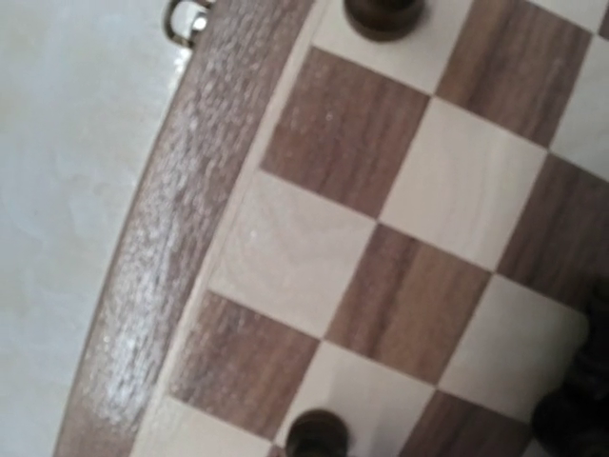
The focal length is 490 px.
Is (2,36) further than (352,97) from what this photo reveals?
Yes

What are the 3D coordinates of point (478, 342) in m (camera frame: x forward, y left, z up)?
(0.109, -0.042, -0.027)

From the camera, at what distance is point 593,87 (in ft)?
0.33

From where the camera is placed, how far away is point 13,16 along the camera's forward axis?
135mm

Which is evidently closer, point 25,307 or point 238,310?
point 238,310

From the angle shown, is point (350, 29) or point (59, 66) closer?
point (350, 29)

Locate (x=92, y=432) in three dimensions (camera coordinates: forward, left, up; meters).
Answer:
(0.121, 0.057, -0.056)

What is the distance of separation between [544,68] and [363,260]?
6.1cm

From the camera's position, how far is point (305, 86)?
4.19 inches

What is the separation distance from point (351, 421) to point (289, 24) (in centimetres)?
9.5

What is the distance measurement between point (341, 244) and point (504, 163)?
4.1cm

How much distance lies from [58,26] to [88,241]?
68mm

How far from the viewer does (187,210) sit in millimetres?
112

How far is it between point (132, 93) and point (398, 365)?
0.342 ft

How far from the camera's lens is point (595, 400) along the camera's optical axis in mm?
97

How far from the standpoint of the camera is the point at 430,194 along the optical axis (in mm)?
106

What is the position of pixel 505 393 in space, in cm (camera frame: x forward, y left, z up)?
(10.9, -5.0, -4.0)

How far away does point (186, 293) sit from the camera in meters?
0.11

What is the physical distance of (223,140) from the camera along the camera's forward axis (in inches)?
4.31

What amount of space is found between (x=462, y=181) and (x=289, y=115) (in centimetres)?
4.2

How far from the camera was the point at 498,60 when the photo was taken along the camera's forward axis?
10.2 cm
